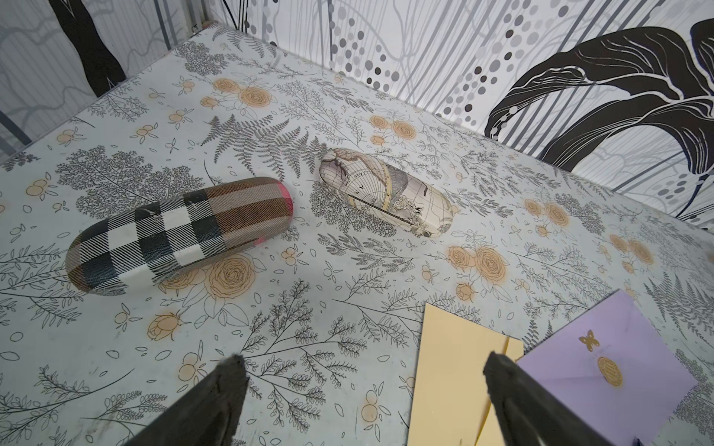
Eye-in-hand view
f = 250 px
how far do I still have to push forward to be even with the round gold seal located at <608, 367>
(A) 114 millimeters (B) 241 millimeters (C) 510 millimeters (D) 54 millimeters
A
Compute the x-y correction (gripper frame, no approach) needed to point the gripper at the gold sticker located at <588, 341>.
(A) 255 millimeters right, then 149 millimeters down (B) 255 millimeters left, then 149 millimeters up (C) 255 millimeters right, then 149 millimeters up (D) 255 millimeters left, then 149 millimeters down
A
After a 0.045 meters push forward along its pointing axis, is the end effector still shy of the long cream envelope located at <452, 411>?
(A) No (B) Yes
B
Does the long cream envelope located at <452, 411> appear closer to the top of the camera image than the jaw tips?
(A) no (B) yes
A
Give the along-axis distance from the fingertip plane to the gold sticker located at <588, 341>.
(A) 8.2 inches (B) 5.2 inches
B
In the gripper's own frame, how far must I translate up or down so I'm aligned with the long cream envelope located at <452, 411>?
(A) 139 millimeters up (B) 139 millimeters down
B
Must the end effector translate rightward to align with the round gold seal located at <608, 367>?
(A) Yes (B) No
A
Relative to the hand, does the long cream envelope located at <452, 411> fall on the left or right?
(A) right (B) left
A
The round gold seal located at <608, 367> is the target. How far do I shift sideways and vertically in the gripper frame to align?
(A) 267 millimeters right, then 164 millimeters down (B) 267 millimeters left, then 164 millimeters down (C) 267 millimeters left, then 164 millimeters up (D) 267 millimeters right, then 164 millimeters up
A
